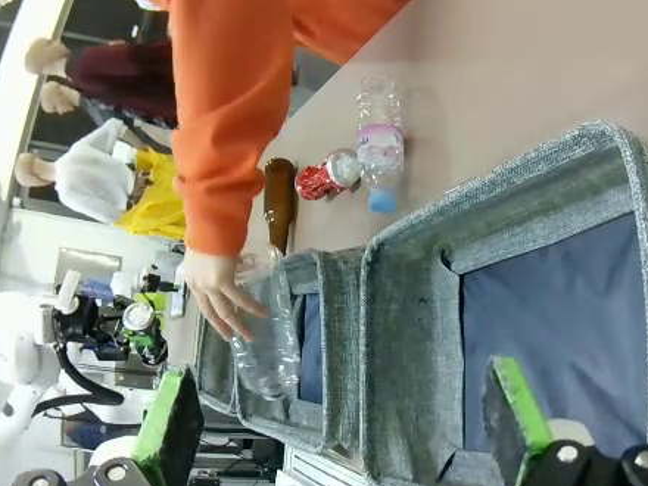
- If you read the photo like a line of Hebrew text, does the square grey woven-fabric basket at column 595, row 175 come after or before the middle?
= before
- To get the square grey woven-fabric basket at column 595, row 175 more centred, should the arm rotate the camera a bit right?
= yes
